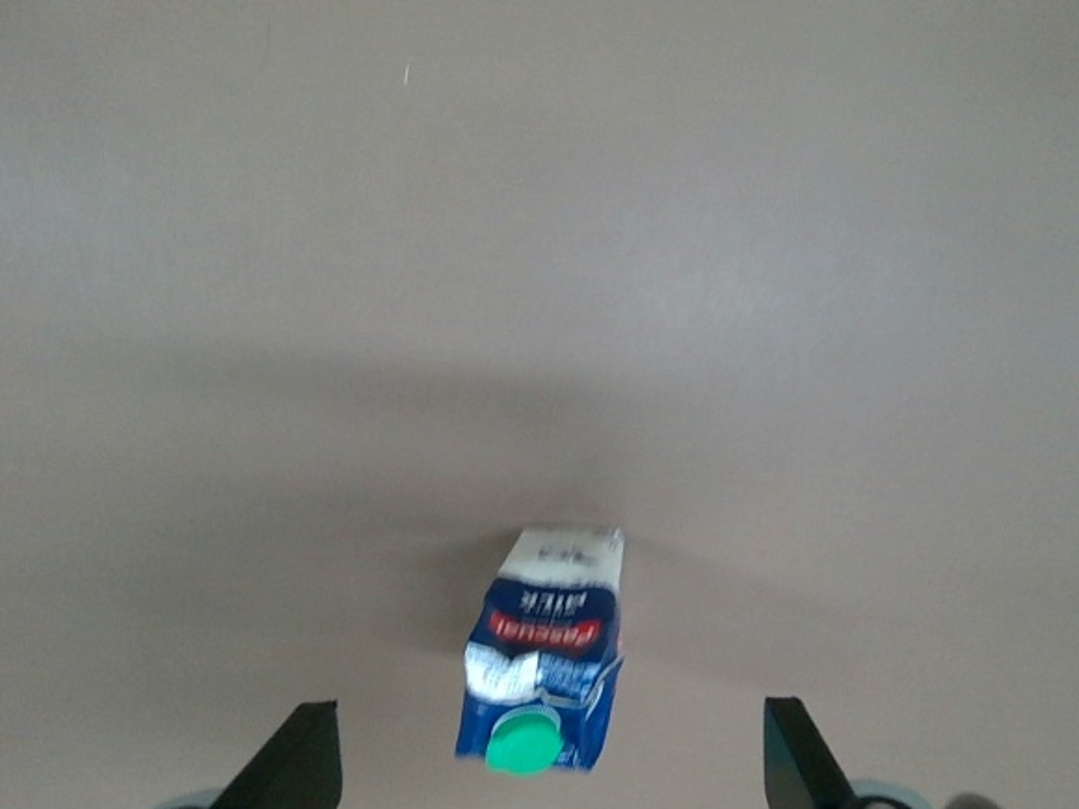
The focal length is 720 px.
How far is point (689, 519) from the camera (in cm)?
52.2
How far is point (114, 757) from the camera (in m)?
0.558
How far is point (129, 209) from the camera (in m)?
0.489
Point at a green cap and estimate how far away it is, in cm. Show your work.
Pixel: (527, 742)
Endpoints: (490, 743), (562, 743)
Size in pixels = 562 - 490 = 72 px
Real size ≈ 3.3 cm
Distance from the camera = focal length * real size / size in pixels = 720 * 3.3 / 72 = 33.0 cm
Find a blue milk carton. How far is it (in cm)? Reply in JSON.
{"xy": [544, 659], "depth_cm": 33.1}
